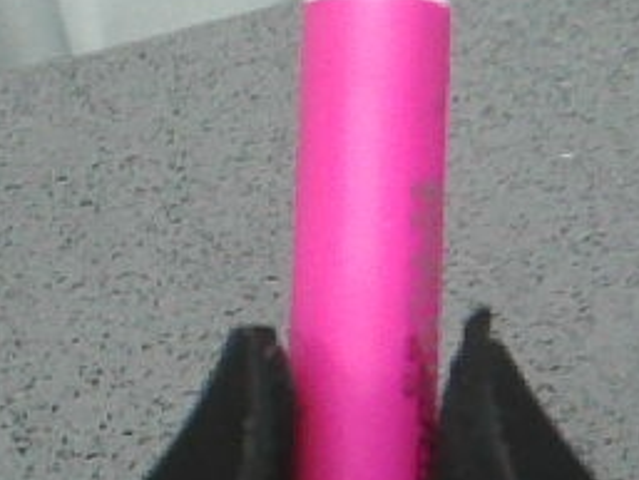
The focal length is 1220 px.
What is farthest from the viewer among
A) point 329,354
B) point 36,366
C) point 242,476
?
point 36,366

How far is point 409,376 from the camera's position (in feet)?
0.358

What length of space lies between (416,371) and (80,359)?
249 millimetres

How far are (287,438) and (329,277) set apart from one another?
0.017m

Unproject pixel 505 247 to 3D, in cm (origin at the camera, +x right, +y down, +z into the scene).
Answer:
(5.6, 0.2, 36.9)

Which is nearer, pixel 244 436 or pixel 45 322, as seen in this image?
pixel 244 436

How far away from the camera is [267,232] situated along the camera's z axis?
0.378 meters

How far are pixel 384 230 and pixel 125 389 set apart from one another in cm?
24.0

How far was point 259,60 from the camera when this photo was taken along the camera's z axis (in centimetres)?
43.9

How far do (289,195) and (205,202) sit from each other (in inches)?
1.05

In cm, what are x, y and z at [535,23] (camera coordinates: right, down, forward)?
(8.1, -8.0, 44.9)

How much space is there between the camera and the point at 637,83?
16.57 inches

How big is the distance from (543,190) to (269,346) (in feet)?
0.941

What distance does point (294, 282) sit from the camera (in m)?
0.114

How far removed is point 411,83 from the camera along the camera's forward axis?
11.0 cm

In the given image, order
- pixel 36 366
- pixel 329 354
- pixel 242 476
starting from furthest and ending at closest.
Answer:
pixel 36 366
pixel 329 354
pixel 242 476

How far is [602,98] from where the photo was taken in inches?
16.39

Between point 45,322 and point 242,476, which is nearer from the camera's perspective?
point 242,476

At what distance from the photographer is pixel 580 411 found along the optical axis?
326mm

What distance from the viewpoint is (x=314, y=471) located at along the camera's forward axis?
108 millimetres

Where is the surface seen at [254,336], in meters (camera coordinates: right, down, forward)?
(-0.006, 0.009, 0.112)

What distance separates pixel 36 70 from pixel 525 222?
18.6 centimetres

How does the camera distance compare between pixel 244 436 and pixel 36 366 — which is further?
pixel 36 366
